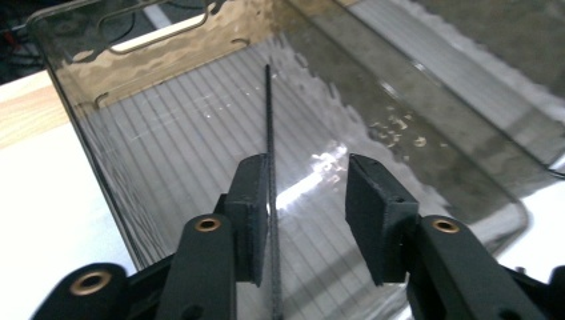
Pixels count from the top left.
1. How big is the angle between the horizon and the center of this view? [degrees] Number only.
61
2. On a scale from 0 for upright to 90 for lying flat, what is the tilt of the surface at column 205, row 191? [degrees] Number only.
90
